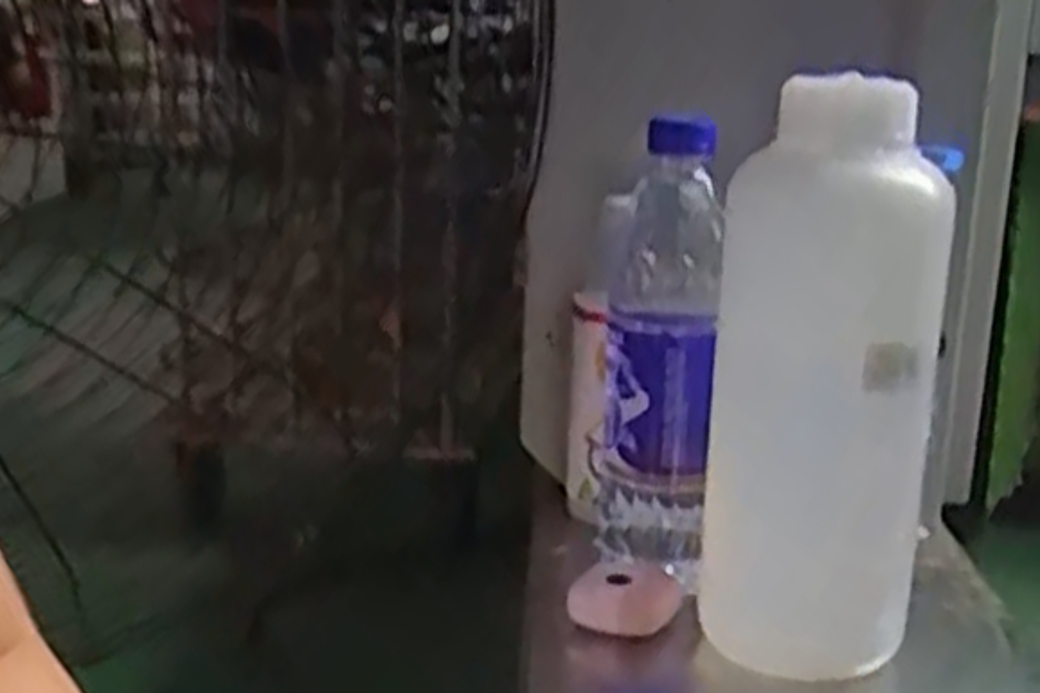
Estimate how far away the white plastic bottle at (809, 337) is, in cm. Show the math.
Endpoints: (851, 72), (809, 679)
True span ≈ 26.2 cm
Apparent span = √((851 - 809)² + (679 - 72)²) = 608 px
Focal length ≈ 1300 px
Distance from the camera = focal length · true span / apparent span = 1300 · 26.2 / 608 = 56.0 cm
